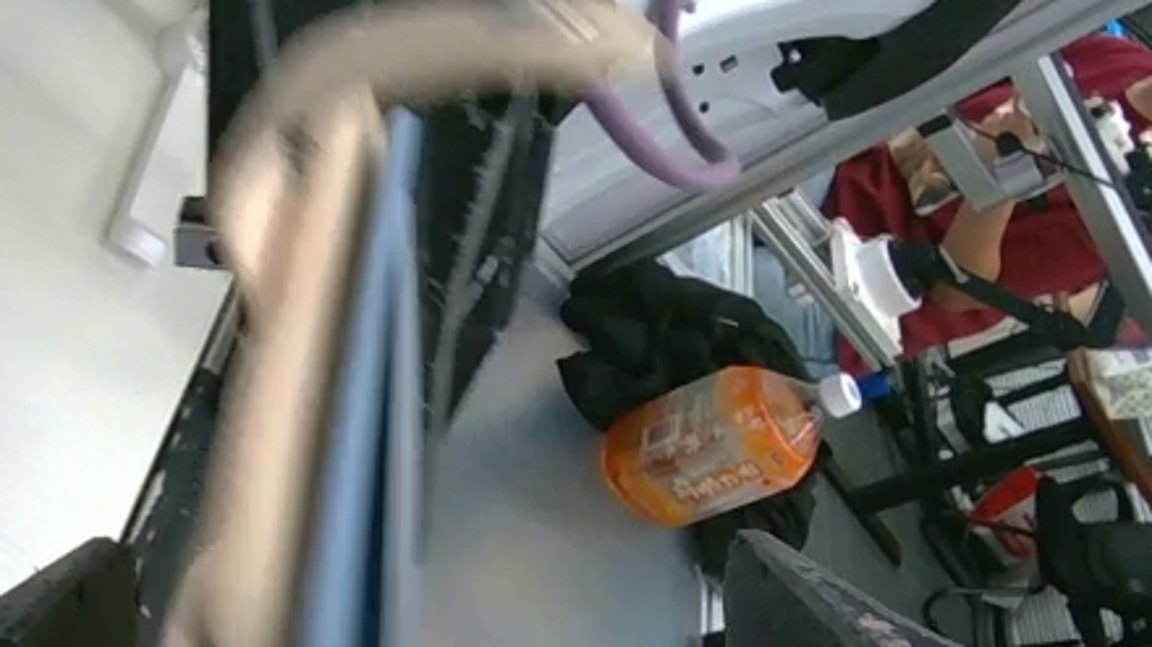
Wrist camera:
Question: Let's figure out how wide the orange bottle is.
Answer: approx. 10.3 cm

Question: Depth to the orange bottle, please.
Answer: approx. 88.0 cm

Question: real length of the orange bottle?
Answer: approx. 20.5 cm

